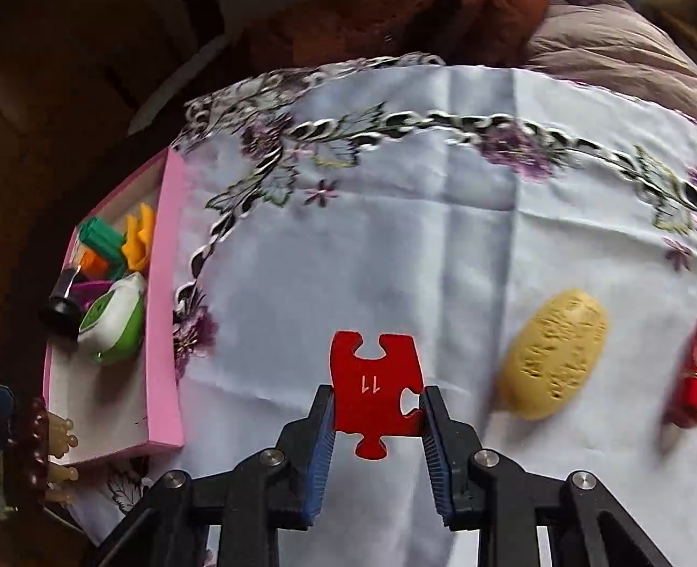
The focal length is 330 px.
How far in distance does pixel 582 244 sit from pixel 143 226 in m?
0.339

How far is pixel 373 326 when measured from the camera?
0.585 ft

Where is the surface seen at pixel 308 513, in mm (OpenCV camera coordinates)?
(-11, 53, 63)

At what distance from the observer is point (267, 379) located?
0.179 m

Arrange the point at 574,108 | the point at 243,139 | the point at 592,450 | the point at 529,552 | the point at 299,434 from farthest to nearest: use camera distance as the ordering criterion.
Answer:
the point at 243,139 → the point at 574,108 → the point at 592,450 → the point at 299,434 → the point at 529,552

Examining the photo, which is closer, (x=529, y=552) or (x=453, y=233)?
(x=529, y=552)

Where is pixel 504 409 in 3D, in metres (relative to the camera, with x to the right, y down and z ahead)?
(0.076, 0.061, 0.140)

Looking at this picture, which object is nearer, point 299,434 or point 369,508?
point 299,434

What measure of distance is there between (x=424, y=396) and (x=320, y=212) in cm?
15.5

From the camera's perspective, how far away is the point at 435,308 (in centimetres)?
17.4

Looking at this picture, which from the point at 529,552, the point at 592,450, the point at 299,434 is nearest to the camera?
the point at 529,552

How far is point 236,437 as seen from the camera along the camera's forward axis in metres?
0.166

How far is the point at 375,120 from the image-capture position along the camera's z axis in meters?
0.261

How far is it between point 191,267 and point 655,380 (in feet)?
1.092

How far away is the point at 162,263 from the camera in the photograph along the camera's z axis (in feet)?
0.742

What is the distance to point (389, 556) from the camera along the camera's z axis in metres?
0.119

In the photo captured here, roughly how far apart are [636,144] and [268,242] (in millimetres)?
323

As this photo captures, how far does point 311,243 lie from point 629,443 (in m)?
0.227

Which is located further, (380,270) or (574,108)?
(574,108)

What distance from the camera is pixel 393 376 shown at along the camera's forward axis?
0.360 ft

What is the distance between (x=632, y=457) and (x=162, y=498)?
20.3cm

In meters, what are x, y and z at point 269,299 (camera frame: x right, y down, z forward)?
(-0.050, 0.009, 0.203)

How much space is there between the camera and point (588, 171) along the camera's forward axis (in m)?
0.189
